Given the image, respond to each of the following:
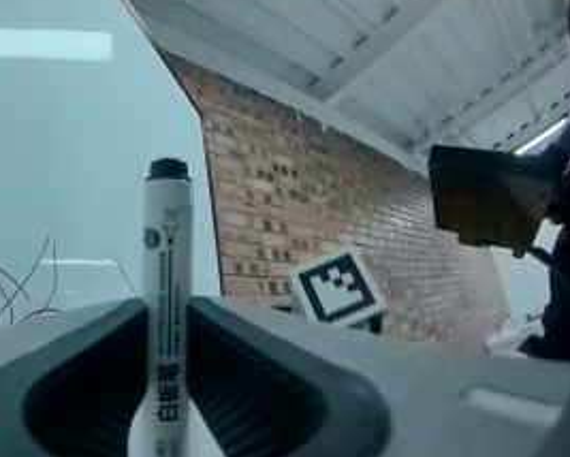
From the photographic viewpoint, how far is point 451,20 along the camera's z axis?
187.9 cm

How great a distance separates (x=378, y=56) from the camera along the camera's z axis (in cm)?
190.7

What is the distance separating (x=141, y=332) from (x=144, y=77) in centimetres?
42.2

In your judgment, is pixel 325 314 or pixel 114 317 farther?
pixel 325 314

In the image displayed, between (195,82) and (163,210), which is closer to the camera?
(163,210)

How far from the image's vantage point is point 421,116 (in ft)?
9.181

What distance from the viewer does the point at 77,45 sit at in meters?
0.239

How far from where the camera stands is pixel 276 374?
8.0cm

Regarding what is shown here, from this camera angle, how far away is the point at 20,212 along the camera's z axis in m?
0.154

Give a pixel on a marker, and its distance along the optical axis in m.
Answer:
(163, 280), 0.102 m

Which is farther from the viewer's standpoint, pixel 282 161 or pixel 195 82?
pixel 282 161

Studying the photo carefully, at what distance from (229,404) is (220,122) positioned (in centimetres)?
144.6

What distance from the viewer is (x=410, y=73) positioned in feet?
7.403

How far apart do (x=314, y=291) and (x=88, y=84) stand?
0.291m

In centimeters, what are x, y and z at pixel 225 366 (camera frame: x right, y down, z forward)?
(-1.6, 4.1, 9.5)

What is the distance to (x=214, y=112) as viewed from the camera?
55.38 inches

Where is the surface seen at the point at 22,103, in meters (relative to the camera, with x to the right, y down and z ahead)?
(-0.180, -0.083, 0.162)

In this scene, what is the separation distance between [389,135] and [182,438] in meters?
3.022
